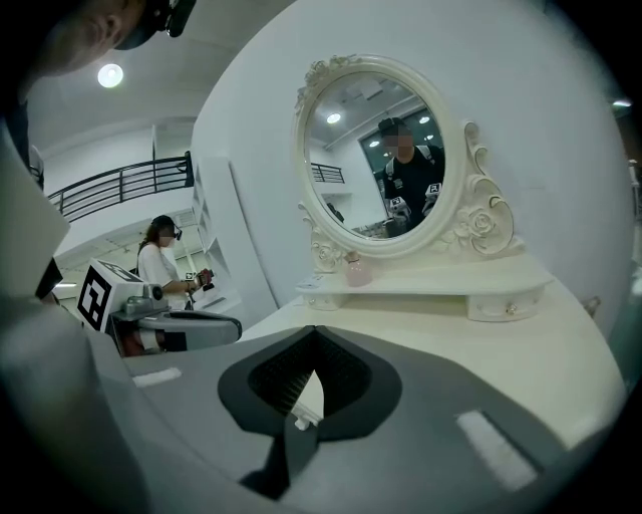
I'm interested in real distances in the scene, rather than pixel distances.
How far is pixel [337, 302] to pixel [444, 344]? Spell it out.
Answer: Three hundred forty-one millimetres.
depth of pixel [444, 344]
Spell it out.
Answer: Two hundred twenty-four millimetres.
Give the depth of pixel [341, 259] relative to the camera. Spell it out.
Answer: Five hundred fifty-eight millimetres.
What's the z-distance of pixel [337, 302] from the camera? Spell it out.
Answer: Five hundred eight millimetres.
Give an estimate of the distance between pixel [341, 259] and pixel [285, 271]. Spell it out.
Answer: Four hundred ninety-one millimetres.
